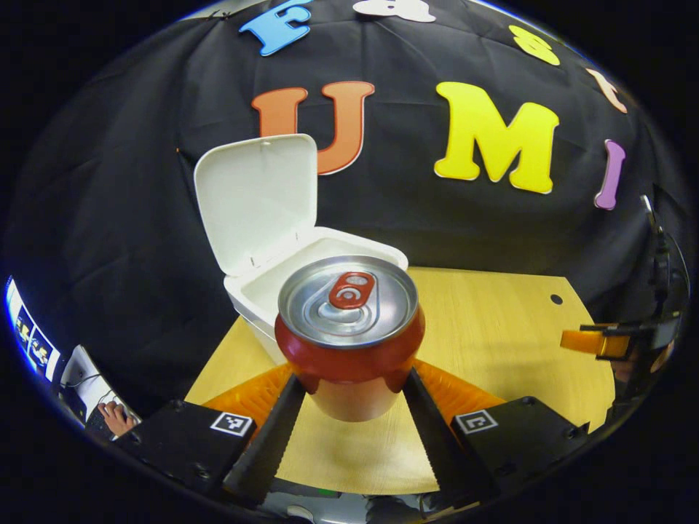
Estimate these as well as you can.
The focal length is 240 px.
Q: Which object lies further away from the lens, the white garbage bin at 319,251 or the spot at pixel 287,291?
A: white garbage bin at 319,251
Q: What's the camera depth reading for the spot at pixel 454,316? I need it in inches. Just the number.
A: 20.9
Q: Is the wooden table at 497,335 or is the red pop can at 349,327 the farther one from the camera?
A: wooden table
Q: Compute the norm of the vector from the wooden table at 497,335 to the white garbage bin at 319,251. I need it in inches. Just the number.
A: 18.6
Q: What is the distance between the red pop can at 349,327 and the spot at pixel 323,255, measured point to point? I need it in inches. Just the number.
A: 13.0
Q: Identify the one closer to the camera: the spot at pixel 234,338 or the spot at pixel 314,342.
A: spot at pixel 314,342
Q: Judge whether the spot at pixel 534,154 lies more than 30 inches away from the camera. Reply YES or NO.
A: NO
Q: Let me know the depth of the spot at pixel 452,151. I need it in inches. Just the number.
A: 16.8
